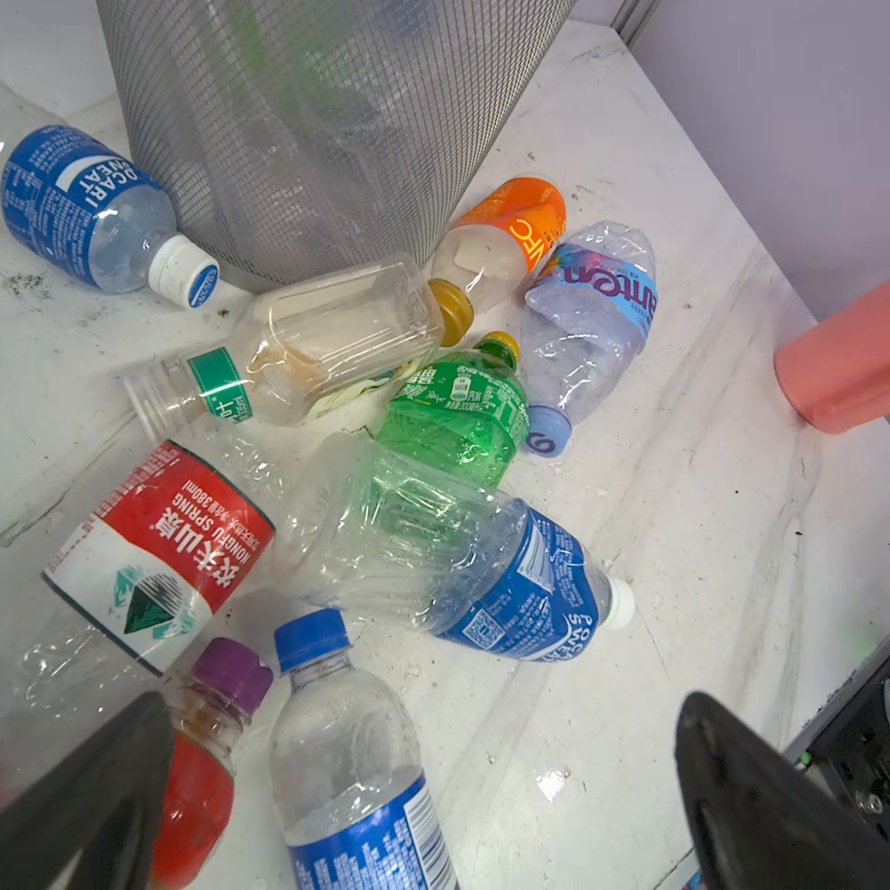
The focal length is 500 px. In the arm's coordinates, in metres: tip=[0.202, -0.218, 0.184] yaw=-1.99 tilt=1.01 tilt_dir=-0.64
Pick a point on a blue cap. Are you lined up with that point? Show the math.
Blue cap: at (311, 638)
Where the gripper would land if it went straight down: (318, 732)
Gap right in the image ~ -0.004 m
Gap up in the image ~ 0.034 m
Image right, in the arm's axes = (cos(yaw), sin(yaw)) = (cos(-1.99), sin(-1.99)) = (-0.407, -0.913)
Image up, in the arm's axes = (-sin(yaw), cos(yaw)) = (0.913, -0.407)
Move = gap right * image right + gap up * image up = -0.004 * (-0.407, -0.913) + 0.034 * (0.913, -0.407) = (0.033, -0.010) m
New position = tip + move = (0.202, -0.218) + (0.033, -0.010) = (0.235, -0.228) m
Distance to move = sqrt(0.033**2 + (-0.010)**2) = 0.034 m
Lined up (within 0.02 m)? 0.034 >= 0.02, so no
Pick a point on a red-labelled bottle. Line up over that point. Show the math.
Red-labelled bottle: at (227, 684)
Where the gripper would land if it went straight down: (318, 732)
Gap right in the image ~ -0.035 m
Gap up in the image ~ 0.017 m
Image right, in the arm's axes = (cos(yaw), sin(yaw)) = (cos(-1.99), sin(-1.99)) = (-0.407, -0.913)
Image up, in the arm's axes = (-sin(yaw), cos(yaw)) = (0.913, -0.407)
Move = gap right * image right + gap up * image up = -0.035 * (-0.407, -0.913) + 0.017 * (0.913, -0.407) = (0.030, 0.025) m
New position = tip + move = (0.202, -0.218) + (0.030, 0.025) = (0.232, -0.193) m
Distance to move = sqrt(0.030**2 + 0.025**2) = 0.039 m
Lined up before the move (within 0.02 m)? 0.039 >= 0.02, so no
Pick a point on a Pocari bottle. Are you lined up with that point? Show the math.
Pocari bottle: at (360, 826)
Where the gripper would land if it went straight down: (318, 732)
Gap right in the image ~ 0.018 m
Gap up in the image ~ -0.027 m
Image right, in the arm's axes = (cos(yaw), sin(yaw)) = (cos(-1.99), sin(-1.99)) = (-0.407, -0.913)
Image up, in the arm's axes = (-sin(yaw), cos(yaw)) = (0.913, -0.407)
Move = gap right * image right + gap up * image up = 0.018 * (-0.407, -0.913) + (-0.027) * (0.913, -0.407) = (-0.032, -0.005) m
New position = tip + move = (0.202, -0.218) + (-0.032, -0.005) = (0.170, -0.223) m
Distance to move = sqrt((-0.032)**2 + (-0.005)**2) = 0.032 m
Lined up (within 0.02 m)? 0.032 >= 0.02, so no
